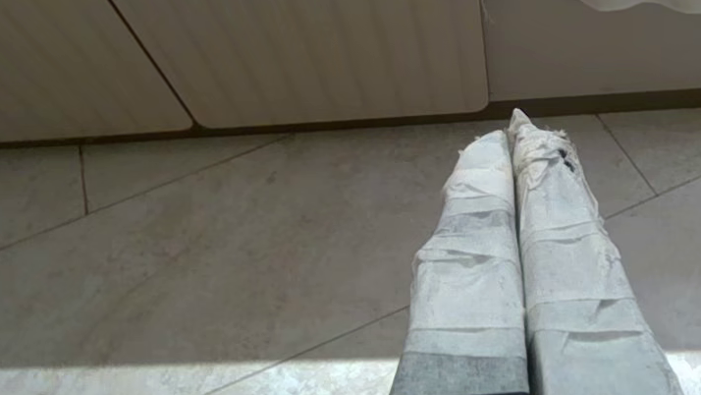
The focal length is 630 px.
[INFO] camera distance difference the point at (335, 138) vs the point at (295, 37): 18.0 centimeters.
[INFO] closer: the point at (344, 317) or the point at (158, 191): The point at (344, 317).
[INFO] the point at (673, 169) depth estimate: 79.1 centimeters.
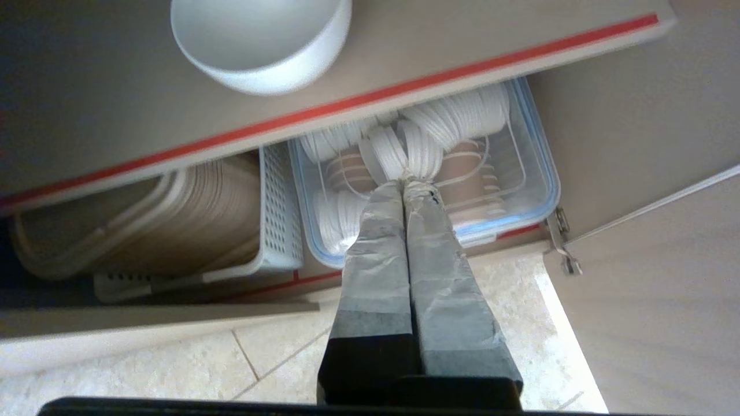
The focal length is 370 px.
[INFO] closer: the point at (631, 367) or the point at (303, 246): The point at (631, 367).
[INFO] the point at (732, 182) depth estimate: 21.5 centimeters.
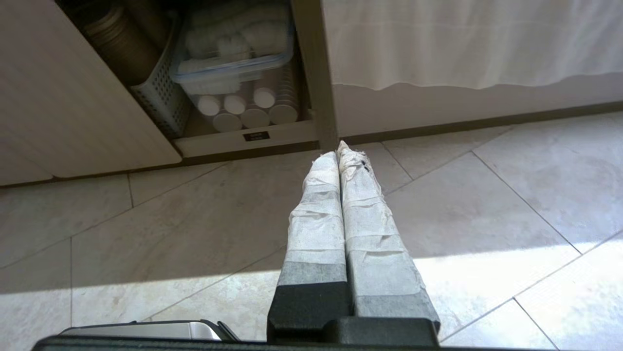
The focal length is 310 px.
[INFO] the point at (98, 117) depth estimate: 76.2 centimeters.
